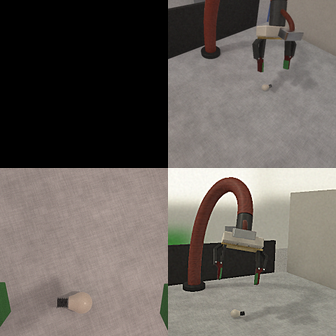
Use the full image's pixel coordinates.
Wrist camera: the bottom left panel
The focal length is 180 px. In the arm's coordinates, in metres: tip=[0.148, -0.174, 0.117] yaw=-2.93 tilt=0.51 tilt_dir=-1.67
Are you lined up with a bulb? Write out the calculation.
Bulb: pixel (76, 302)
Spot straight below the gripper: (76, 287)
Offset right in the picture ≈ 0.000 m
Offset up in the picture ≈ -0.016 m
Picture right, in the arm's axes = (cos(yaw), sin(yaw)) = (cos(-2.93), sin(-2.93)) = (-0.978, -0.210)
Picture up, in the arm's axes = (-sin(yaw), cos(yaw)) = (0.210, -0.978)
Move = offset right * picture right + offset up * picture up = 0.000 * (-0.978, -0.210) + (-0.016) * (0.210, -0.978) = (-0.003, 0.016) m
New position = tip + move = (0.148, -0.174) + (-0.003, 0.016) = (0.145, -0.158) m
Length of the move = sqrt((-0.003)^2 + 0.016^2) = 0.016 m
Lined up (within 0.02 m)? 0.016 < 0.02, so yes
